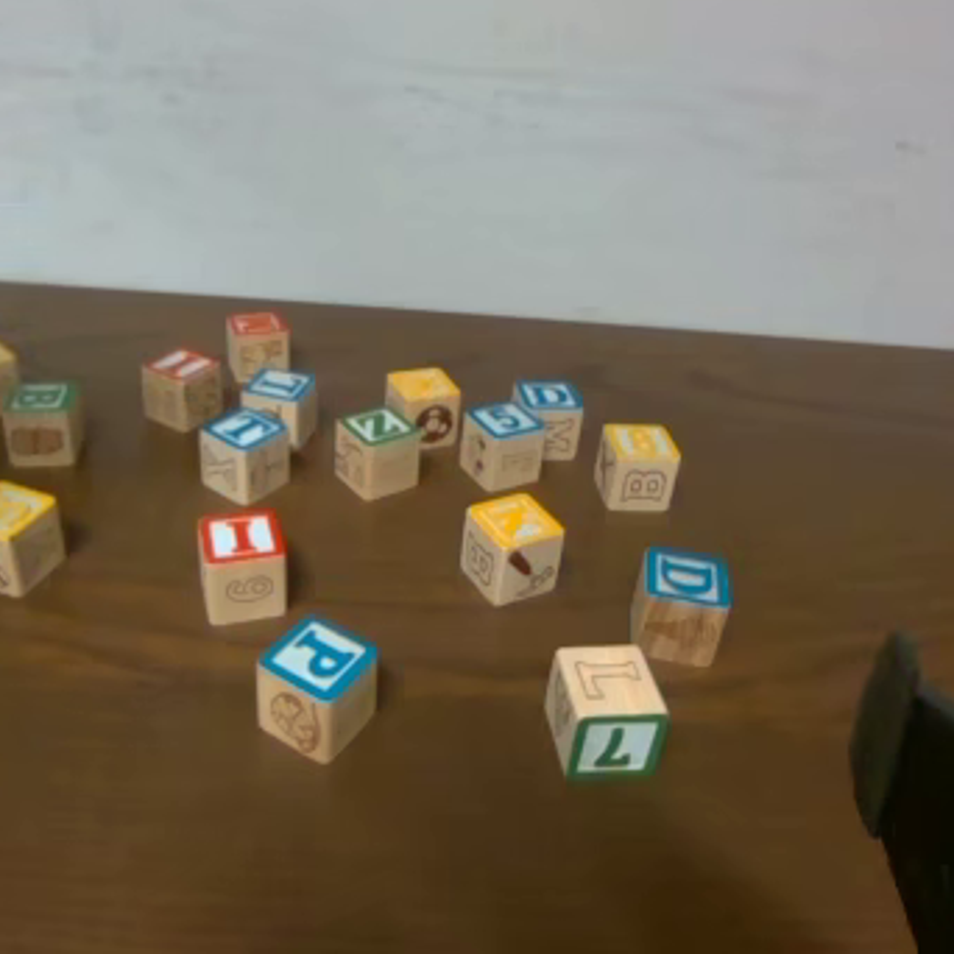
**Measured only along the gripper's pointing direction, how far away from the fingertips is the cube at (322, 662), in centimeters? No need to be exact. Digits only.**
17

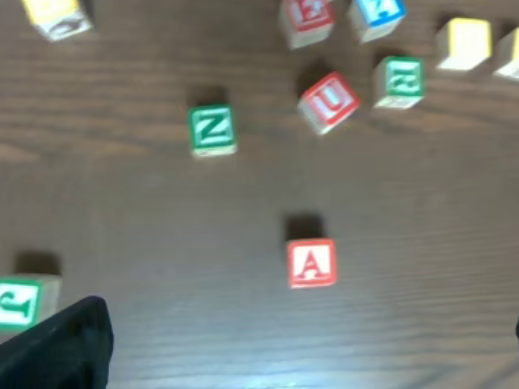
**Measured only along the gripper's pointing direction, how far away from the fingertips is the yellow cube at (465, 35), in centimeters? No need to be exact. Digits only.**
28

